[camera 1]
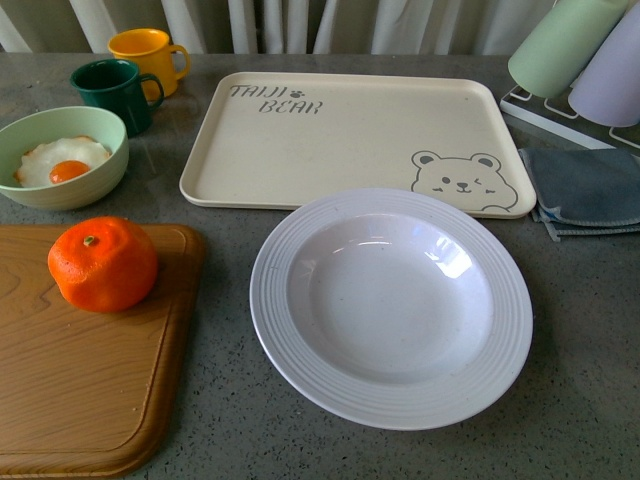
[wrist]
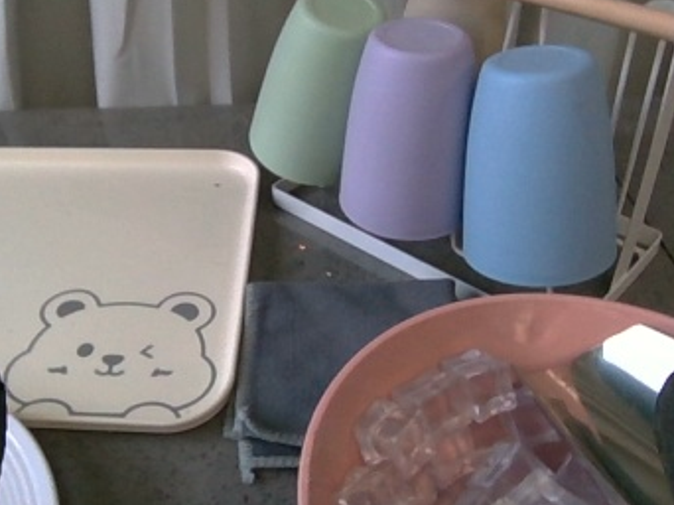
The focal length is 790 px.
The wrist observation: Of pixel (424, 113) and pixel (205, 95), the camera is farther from pixel (205, 95).
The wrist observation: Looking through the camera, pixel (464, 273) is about 47.4 cm away.
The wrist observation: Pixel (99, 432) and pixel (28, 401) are 4.5 cm apart.
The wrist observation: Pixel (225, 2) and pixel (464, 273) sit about 31.8 cm from each other.
